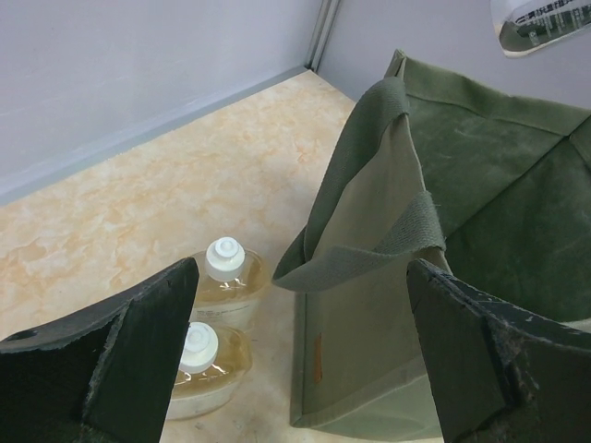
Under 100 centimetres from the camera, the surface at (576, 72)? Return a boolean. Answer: true
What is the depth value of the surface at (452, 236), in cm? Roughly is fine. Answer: It's 49 centimetres away.
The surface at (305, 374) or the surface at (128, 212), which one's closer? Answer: Should be the surface at (305, 374).
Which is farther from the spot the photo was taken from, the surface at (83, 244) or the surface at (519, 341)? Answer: Probably the surface at (83, 244).
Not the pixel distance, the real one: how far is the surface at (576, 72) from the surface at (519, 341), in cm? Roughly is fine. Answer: approx 69 centimetres
